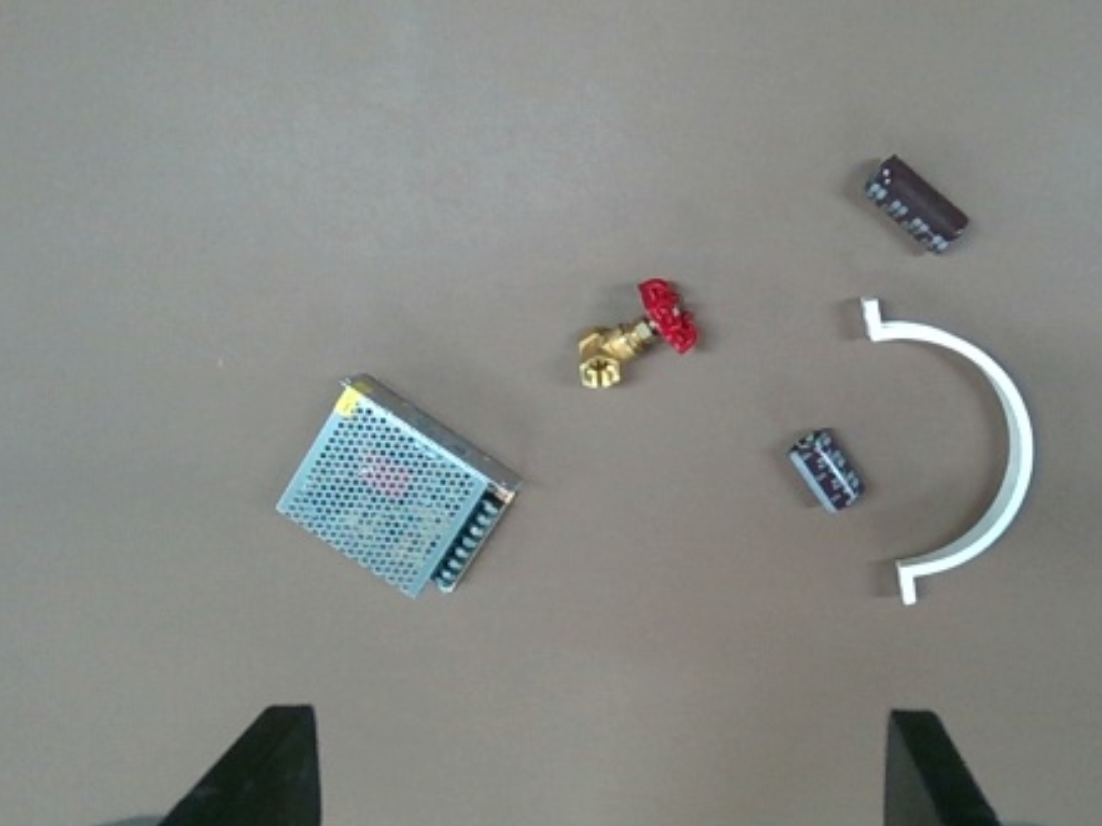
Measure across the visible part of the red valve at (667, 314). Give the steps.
Physical span ~ 5.0 cm
Edges: (647, 279), (688, 350)
Apparent span = sqrt((688 - 647)**2 + (350 - 279)**2) = 82 px
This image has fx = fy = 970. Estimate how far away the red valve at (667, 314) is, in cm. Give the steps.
Distance = focal length * physical span / apparent span = 970 * 5.0 / 82 = 59.1 cm
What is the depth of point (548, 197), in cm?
61.7
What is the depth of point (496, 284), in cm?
62.9
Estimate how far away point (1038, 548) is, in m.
0.632
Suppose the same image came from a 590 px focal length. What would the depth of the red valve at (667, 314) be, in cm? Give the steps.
Distance = focal length * physical span / apparent span = 590 * 5.0 / 82 = 36.0 cm
